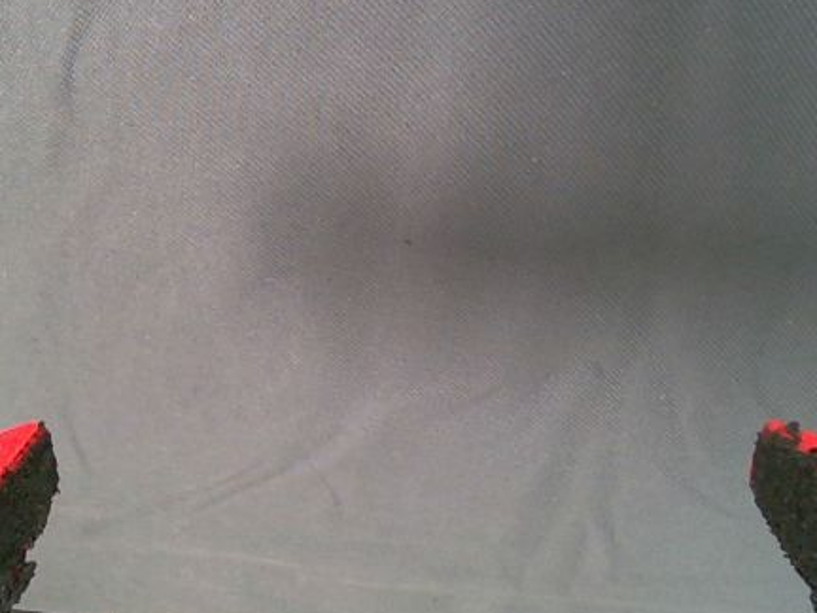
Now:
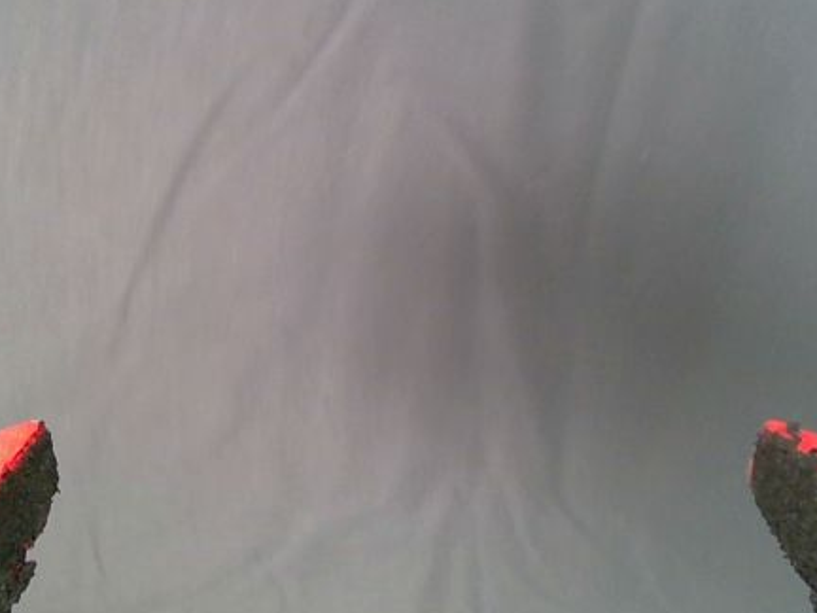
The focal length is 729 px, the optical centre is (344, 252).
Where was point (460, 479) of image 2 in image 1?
[613, 358]
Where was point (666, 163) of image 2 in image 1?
out of view
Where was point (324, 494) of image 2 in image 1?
[402, 375]
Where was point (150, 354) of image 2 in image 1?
[120, 164]
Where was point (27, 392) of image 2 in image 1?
out of view
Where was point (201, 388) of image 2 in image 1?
[209, 220]
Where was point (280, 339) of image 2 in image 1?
[340, 139]
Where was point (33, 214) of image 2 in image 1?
out of view
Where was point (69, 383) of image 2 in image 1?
out of view
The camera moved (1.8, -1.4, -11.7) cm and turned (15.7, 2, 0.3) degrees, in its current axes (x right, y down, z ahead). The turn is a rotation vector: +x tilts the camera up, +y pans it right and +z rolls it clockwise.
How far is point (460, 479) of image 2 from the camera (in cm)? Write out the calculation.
Match in image 1: (613, 358)
Lens distortion: small
Corrected for the turn = (613, 358) rotated by (-15.7, -2, -0.3) degrees = (606, 572)
Shift in x = 606 − 460 = 146 px
Pixels from centre = 606 − 344 = 262 px
Depth = (focal length × move right − pixels from centre × move ahead) / shift = (729 × 1.8 − 262 × (-11.7)) / 146 = (1312.2 − (-3065.4)) / 146 = 4377.6 / 146 = 30.0 cm
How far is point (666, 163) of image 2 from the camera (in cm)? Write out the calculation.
Match in image 1: out of view, so can't triangulate
Depth by eye ≈ 26.1 cm
